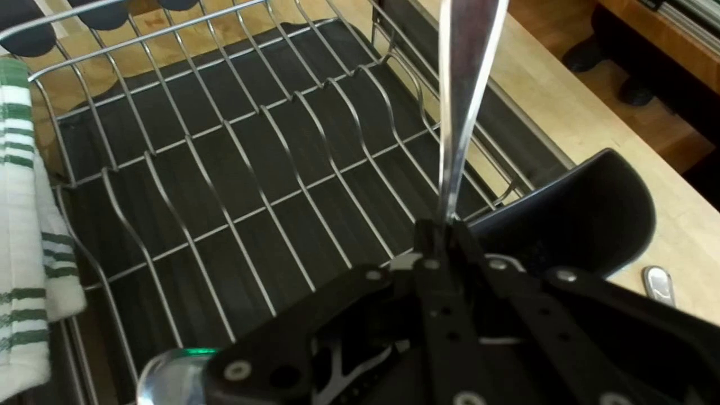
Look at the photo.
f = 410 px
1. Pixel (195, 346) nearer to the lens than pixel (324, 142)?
Yes.
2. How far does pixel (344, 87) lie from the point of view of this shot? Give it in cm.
37.3 centimeters.
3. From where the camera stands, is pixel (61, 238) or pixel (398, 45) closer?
Pixel (61, 238).
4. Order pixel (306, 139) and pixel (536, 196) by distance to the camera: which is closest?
Pixel (536, 196).
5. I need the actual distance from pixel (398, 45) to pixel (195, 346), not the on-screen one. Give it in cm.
29.5 centimeters.
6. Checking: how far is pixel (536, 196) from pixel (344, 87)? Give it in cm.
21.8 centimeters.
